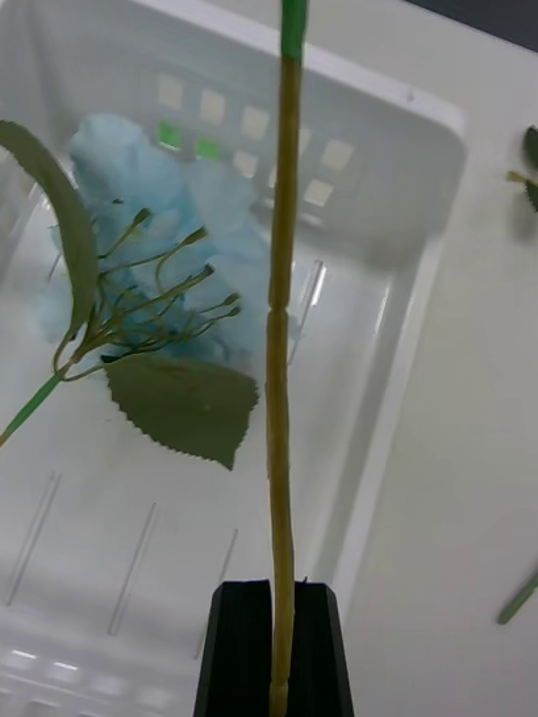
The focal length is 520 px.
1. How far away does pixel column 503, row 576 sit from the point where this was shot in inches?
13.4 inches
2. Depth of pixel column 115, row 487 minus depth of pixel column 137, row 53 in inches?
1.8 inches
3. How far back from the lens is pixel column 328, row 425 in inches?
13.0 inches
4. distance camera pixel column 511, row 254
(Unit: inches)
15.0 inches
